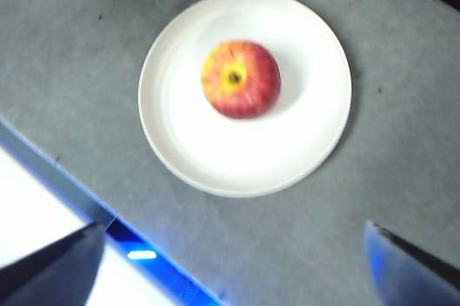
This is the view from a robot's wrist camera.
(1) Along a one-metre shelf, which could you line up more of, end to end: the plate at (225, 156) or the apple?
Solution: The apple.
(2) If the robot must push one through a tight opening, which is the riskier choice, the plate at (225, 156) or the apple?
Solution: The plate.
